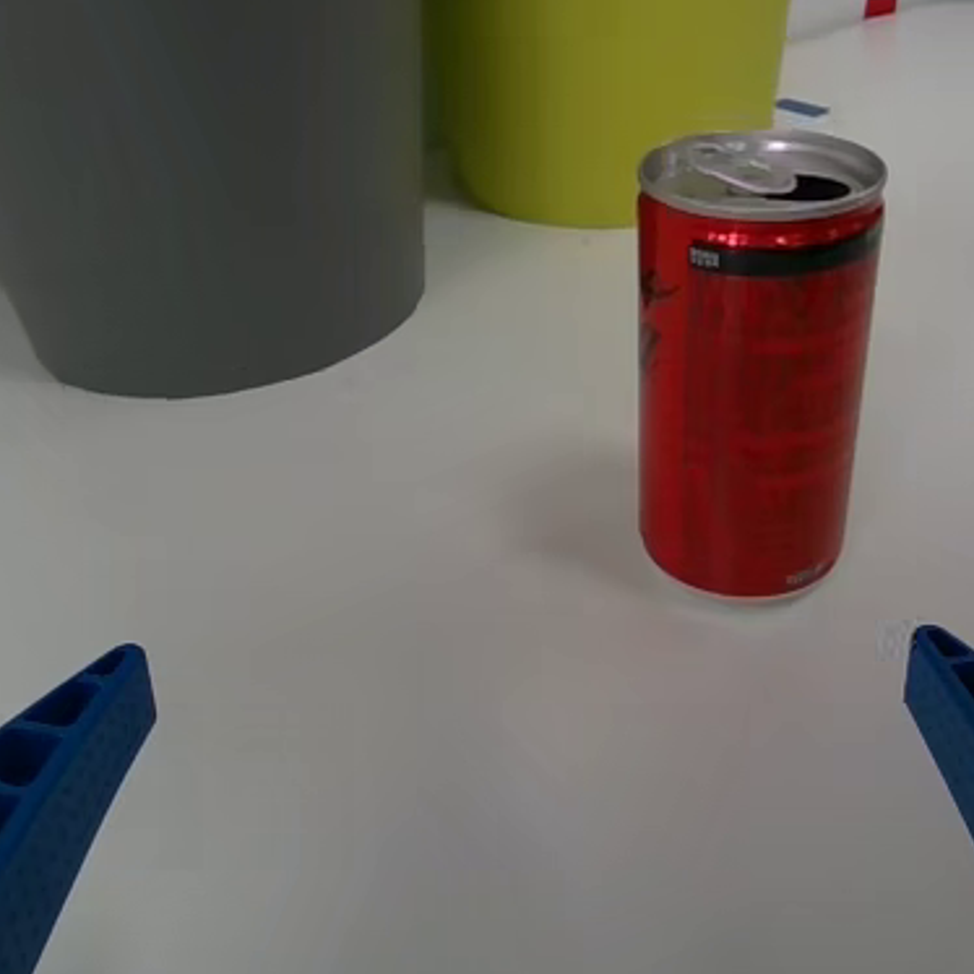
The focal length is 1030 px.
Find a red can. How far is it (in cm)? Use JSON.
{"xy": [756, 285], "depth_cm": 20.2}
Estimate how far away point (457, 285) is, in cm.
41.8
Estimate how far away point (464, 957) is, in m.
0.18
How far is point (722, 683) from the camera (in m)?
0.23
